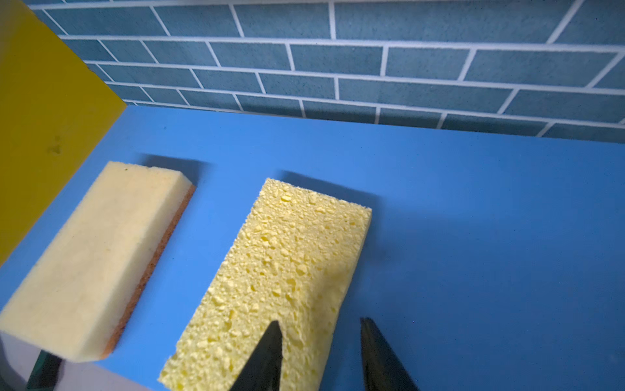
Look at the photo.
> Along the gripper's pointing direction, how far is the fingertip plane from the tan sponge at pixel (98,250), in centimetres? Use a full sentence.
The fingertips would draw even with the tan sponge at pixel (98,250) after a forward move of 5.6 centimetres.
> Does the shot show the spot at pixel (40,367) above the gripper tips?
No.
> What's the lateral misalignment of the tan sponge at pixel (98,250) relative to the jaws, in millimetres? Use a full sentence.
The lateral move that lines the hand up with the tan sponge at pixel (98,250) is 142 millimetres left.
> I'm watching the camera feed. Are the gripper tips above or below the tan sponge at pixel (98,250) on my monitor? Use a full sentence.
In the photo, the gripper tips are below the tan sponge at pixel (98,250).
